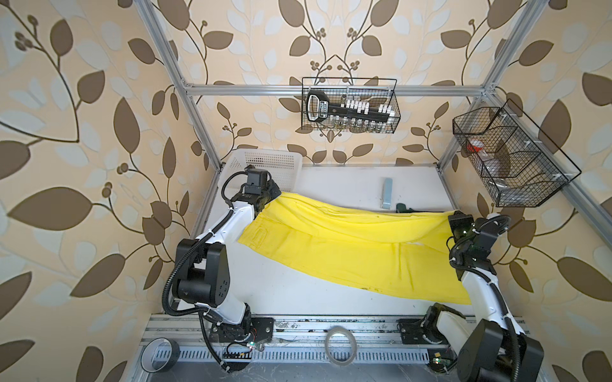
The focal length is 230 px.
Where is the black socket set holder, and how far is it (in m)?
(319, 107), 0.864 m
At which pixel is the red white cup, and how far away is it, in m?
(474, 145), 0.825 m
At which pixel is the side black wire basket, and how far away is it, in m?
(517, 164), 0.749 m
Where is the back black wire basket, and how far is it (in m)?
(331, 105), 0.851 m
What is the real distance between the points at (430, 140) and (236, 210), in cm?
98.0
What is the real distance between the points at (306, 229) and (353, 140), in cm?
49.8
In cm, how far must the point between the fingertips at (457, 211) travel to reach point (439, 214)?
5.9
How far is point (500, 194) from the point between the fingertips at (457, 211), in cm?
18.6
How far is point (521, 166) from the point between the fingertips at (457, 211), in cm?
23.0
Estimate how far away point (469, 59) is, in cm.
86.1
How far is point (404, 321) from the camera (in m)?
0.768
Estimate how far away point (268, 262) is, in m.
0.913
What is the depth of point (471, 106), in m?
0.992
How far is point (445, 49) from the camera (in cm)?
83.3
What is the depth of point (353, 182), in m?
1.178
